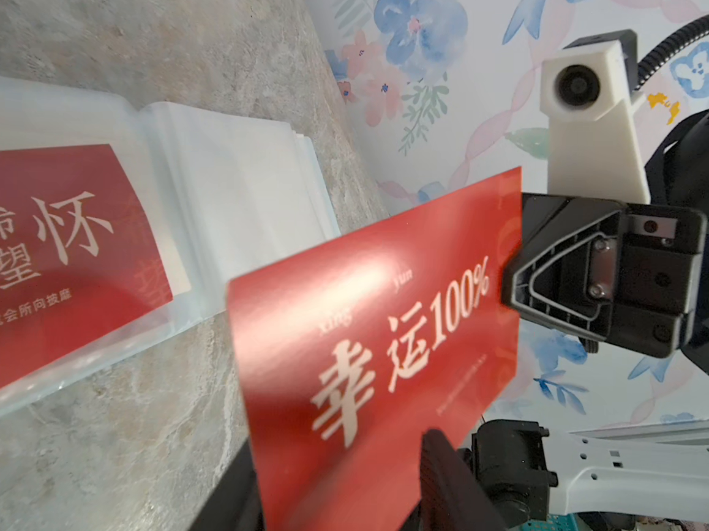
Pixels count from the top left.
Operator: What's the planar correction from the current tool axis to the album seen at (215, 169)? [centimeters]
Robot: 10.2 left and 2.7 down
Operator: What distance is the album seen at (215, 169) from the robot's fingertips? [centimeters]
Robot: 25.7
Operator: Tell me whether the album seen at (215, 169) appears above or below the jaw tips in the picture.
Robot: above
